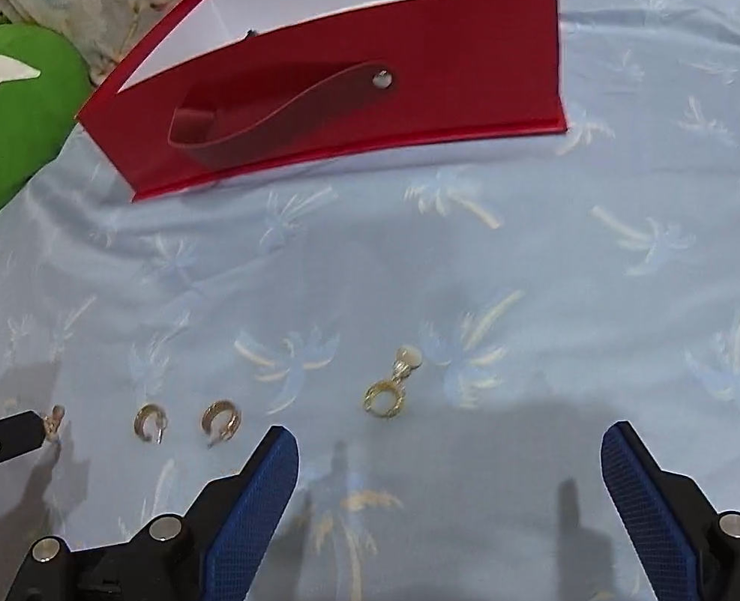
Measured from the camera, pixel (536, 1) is 18 centimeters away.
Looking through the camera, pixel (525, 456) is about 14 centimeters away.
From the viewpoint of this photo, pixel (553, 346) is 17 centimeters away.
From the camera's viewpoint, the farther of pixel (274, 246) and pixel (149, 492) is pixel (274, 246).
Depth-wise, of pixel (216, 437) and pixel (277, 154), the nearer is pixel (216, 437).
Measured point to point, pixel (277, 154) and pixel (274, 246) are 8 centimeters apart.
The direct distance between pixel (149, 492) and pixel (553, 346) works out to 18 centimeters.
